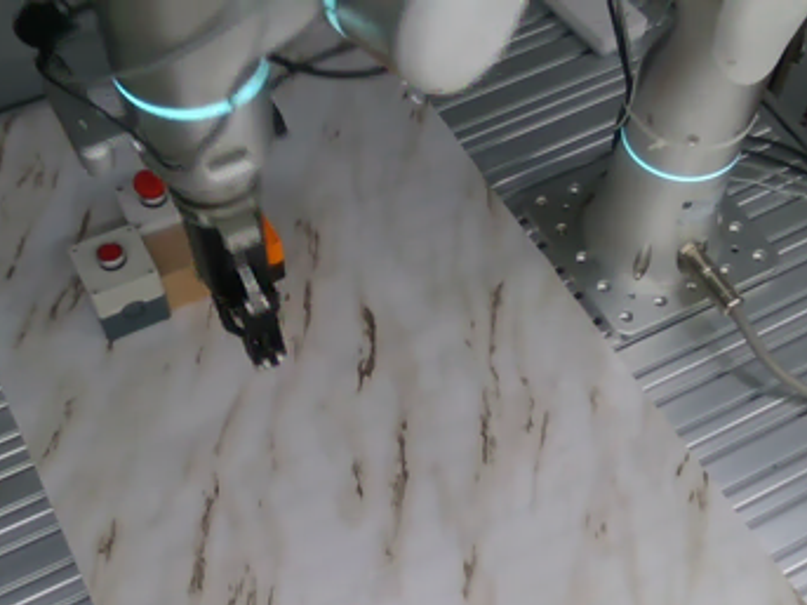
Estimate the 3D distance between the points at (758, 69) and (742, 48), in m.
0.053
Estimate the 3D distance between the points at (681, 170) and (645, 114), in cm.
6.9
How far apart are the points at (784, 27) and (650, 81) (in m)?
0.133
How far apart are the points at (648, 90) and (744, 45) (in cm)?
12.1
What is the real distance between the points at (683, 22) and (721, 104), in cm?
8.9
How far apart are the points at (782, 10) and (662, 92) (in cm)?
13.6
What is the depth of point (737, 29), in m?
0.905
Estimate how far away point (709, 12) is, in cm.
91.3
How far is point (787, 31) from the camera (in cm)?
94.6
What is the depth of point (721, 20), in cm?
90.7
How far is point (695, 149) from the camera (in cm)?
105.2
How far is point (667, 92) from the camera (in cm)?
101.3
